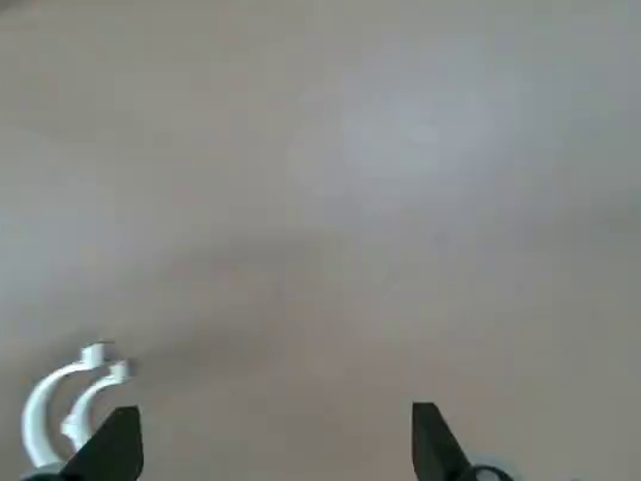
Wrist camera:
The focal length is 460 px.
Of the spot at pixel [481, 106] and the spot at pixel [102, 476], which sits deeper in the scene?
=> The spot at pixel [481, 106]
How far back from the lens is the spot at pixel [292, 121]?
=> 0.532 m
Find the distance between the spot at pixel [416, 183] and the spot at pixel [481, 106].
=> 0.113 m
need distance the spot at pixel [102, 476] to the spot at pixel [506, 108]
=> 0.533 m
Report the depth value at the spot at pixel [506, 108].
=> 0.525 m
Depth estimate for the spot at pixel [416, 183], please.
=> 0.530 m
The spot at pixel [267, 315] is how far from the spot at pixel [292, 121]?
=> 0.229 m
